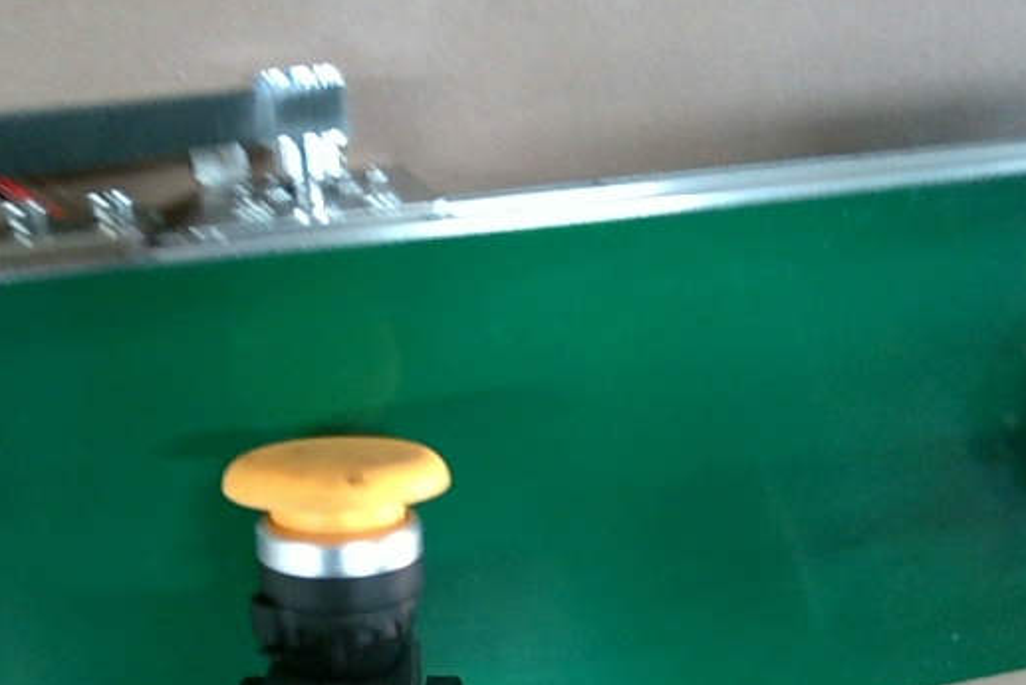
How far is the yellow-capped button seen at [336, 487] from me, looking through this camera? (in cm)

12.7 cm

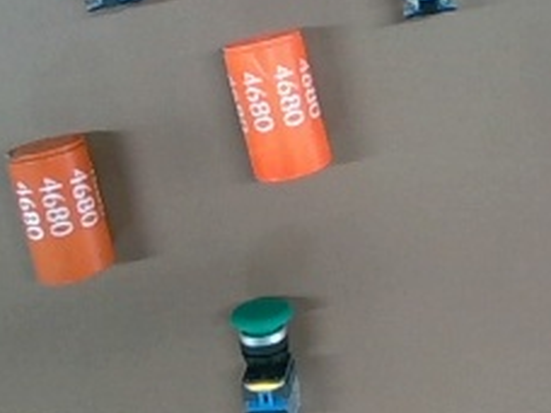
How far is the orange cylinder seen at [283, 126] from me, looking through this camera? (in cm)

52.5 cm

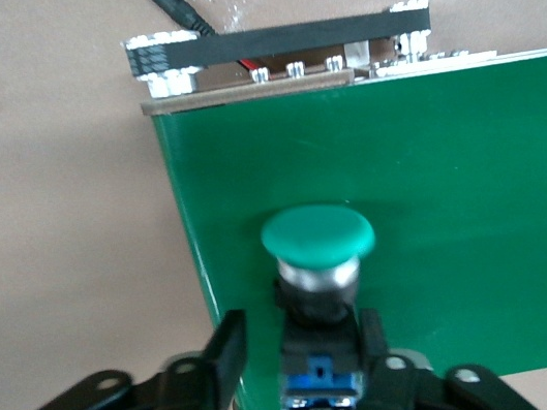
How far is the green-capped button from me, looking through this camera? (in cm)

14.3 cm

